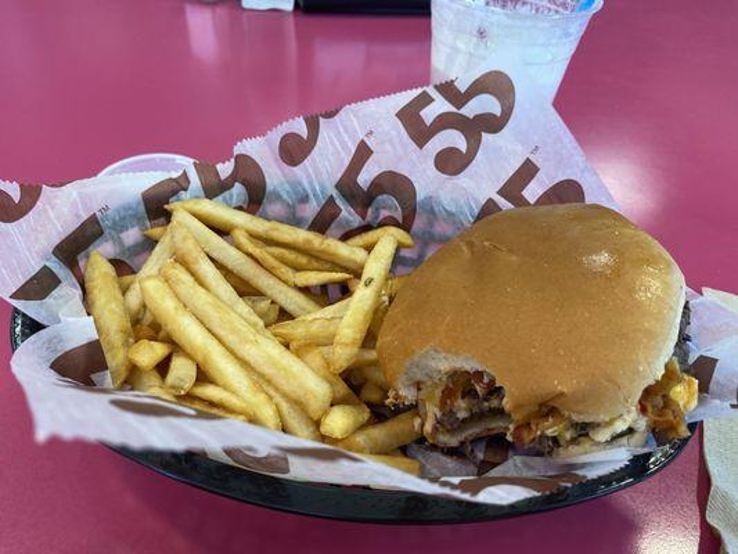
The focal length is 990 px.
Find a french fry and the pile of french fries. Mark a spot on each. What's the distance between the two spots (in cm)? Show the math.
French fry: pixel (274, 231), depth ≈ 41.2 cm
Pile of french fries: pixel (256, 324), depth ≈ 38.1 cm
Difference in the image plane ≈ 3.7 cm
Depth difference = 41.2 − 38.1 = 3.1 cm
Distance = √(difference in the image plane² + depth difference²) = √(3.7² + 3.1²) = 4.8 cm
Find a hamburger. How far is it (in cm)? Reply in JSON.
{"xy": [543, 334], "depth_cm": 34.2}
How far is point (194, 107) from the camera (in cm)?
58.4
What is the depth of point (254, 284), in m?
0.40
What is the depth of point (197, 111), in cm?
58.0
